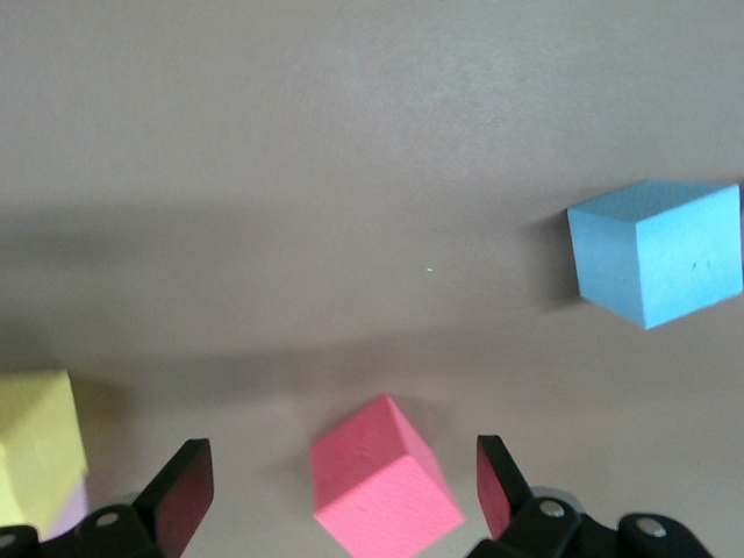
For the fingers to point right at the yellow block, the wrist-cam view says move down.
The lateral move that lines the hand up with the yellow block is 151 mm left.
